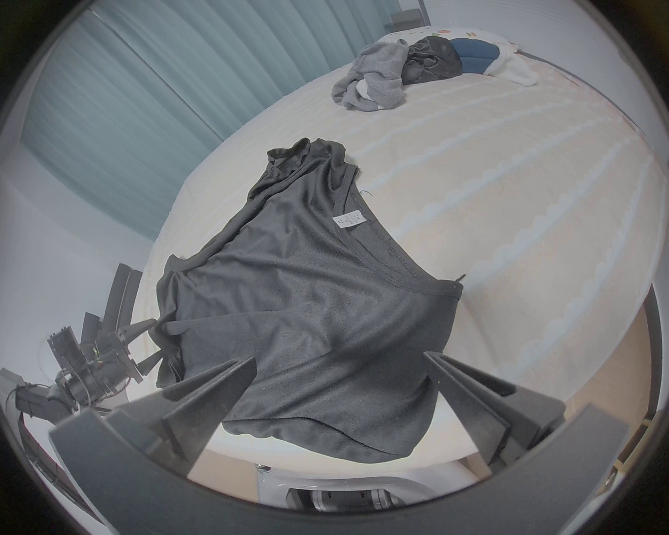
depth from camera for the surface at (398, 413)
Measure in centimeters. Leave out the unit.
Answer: 10.6
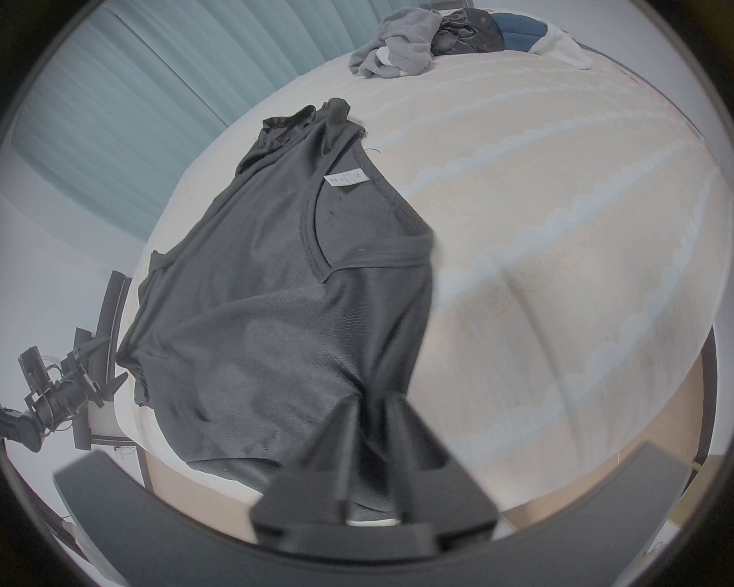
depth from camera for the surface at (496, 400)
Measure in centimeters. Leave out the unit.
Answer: 7.4
